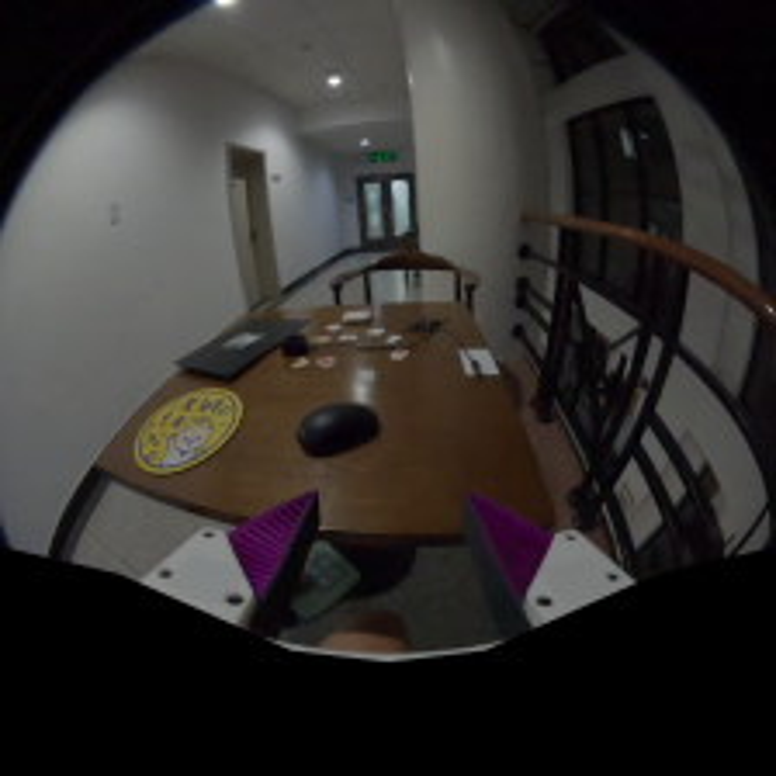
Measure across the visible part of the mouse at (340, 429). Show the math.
Real span: about 10.8 cm
Edge pixels: (296, 429), (379, 429)
Span in pixels = 379 - 296 = 83 px
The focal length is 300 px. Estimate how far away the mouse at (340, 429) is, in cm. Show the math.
Distance from the camera = focal length * real span / span in pixels = 300 * 10.8 / 83 = 39.0 cm
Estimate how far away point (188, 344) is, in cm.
208.8
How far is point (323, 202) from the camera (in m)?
4.889
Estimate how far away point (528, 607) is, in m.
0.061
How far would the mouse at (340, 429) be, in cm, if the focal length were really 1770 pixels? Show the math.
Distance from the camera = focal length * real span / span in pixels = 1770 * 10.8 / 83 = 230.3 cm
